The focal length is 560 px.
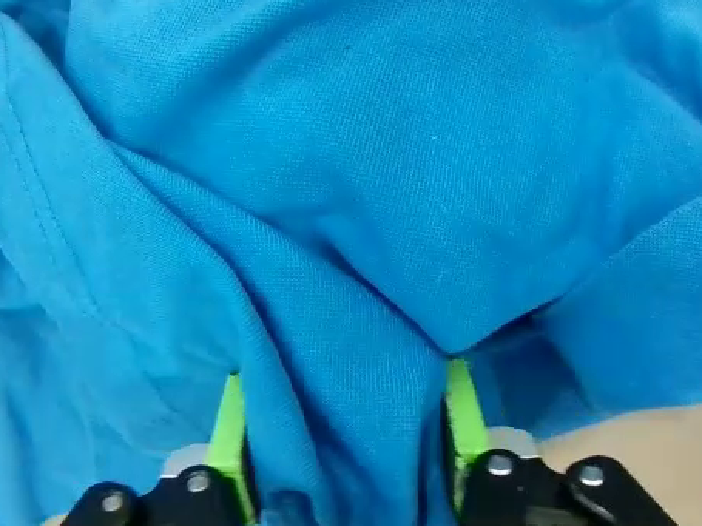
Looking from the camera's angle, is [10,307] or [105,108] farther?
[10,307]

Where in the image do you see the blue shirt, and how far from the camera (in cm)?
[394,229], 12.1 cm

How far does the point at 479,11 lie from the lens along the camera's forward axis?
0.373 ft

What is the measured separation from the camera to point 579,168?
0.12 meters

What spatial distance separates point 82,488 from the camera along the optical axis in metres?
0.20

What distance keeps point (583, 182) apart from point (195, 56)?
0.301 feet

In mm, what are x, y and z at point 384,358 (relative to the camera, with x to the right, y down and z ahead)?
(7, 21, 122)

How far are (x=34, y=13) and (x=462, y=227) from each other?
0.15m

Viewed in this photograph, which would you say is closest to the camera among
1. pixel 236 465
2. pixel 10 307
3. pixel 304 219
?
pixel 236 465

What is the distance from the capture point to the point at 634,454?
186mm

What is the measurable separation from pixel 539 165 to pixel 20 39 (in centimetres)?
14.1

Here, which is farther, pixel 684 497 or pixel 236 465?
pixel 684 497

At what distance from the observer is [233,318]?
0.12 m

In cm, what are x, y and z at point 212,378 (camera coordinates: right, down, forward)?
(-3.5, 2.9, 13.8)

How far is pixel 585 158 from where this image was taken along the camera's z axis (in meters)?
0.12

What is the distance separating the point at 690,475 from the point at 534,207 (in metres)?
0.15

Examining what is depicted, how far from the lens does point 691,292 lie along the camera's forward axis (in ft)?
0.34

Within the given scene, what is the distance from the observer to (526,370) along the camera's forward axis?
0.517 ft
